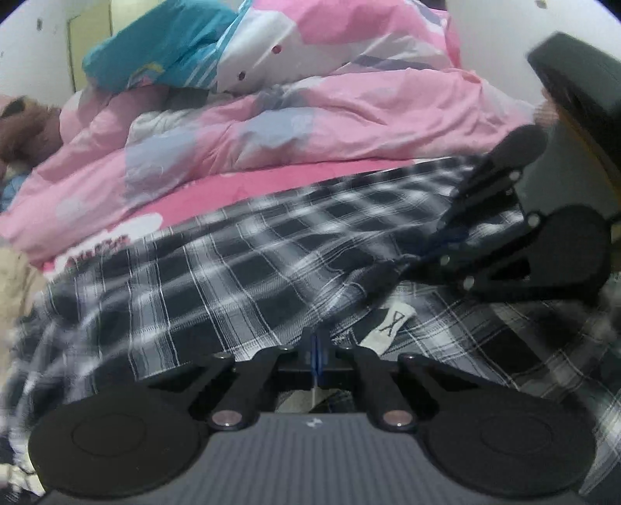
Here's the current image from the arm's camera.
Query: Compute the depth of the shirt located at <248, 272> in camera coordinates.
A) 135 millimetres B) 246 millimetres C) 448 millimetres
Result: B
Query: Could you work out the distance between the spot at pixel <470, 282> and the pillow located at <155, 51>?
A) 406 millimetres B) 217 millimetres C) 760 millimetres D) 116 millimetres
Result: C
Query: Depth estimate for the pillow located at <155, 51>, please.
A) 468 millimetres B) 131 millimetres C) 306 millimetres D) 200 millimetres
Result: A
